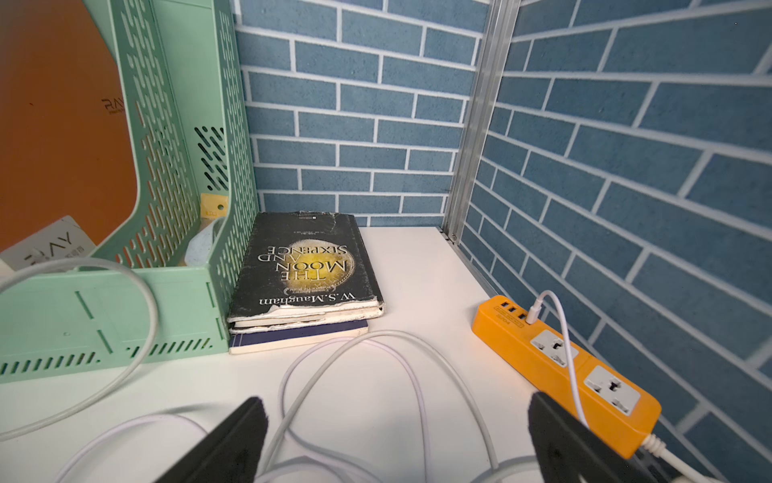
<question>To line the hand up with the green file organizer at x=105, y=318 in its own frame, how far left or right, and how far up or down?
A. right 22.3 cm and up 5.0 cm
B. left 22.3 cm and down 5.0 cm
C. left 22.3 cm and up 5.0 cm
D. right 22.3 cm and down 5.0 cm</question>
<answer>B. left 22.3 cm and down 5.0 cm</answer>
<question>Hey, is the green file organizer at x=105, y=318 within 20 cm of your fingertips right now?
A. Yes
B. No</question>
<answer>B. No</answer>
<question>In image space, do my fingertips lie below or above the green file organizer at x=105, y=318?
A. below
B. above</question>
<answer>A. below</answer>
